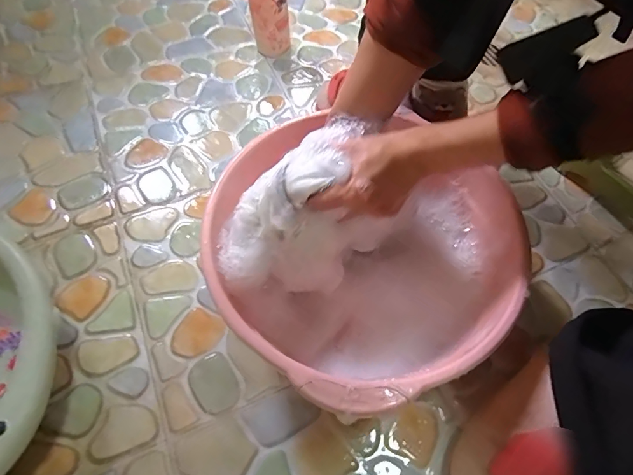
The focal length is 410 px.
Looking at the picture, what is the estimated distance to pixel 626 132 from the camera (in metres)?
0.295

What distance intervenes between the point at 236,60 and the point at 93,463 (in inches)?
25.58

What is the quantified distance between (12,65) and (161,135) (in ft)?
1.069

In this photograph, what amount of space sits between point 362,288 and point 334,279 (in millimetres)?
58

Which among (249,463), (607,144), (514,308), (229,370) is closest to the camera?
(607,144)

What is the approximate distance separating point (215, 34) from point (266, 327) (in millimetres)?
599

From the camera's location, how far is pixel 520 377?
1.365 feet

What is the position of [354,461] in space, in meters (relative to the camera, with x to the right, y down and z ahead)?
(0.041, 0.237, 0.432)

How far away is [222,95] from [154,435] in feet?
1.714

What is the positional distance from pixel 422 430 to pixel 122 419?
325 millimetres

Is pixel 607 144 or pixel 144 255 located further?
pixel 144 255

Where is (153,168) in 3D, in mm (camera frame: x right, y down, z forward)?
(-244, -104, 632)

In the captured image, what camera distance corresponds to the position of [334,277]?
46.2 centimetres

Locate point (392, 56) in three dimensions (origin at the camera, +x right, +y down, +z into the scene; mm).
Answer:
(72, -169, 380)

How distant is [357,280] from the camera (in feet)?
1.676

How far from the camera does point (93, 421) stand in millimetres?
454

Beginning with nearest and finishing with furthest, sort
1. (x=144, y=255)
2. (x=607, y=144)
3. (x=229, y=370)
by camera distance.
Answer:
(x=607, y=144) < (x=229, y=370) < (x=144, y=255)

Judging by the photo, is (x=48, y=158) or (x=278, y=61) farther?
(x=278, y=61)

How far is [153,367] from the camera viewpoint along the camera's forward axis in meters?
0.480

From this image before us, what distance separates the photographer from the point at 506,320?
0.373 m

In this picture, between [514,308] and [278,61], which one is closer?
[514,308]

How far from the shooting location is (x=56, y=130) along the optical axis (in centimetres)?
66.8

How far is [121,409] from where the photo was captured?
0.458 meters
